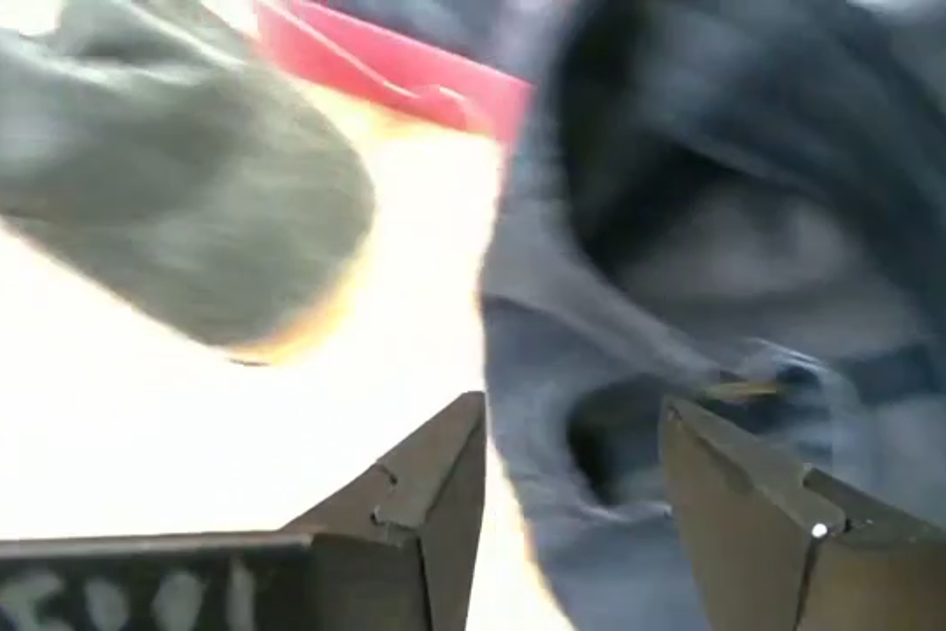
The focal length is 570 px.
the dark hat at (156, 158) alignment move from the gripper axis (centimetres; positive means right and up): -17.4, 3.8
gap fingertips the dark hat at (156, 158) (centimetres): 23.8
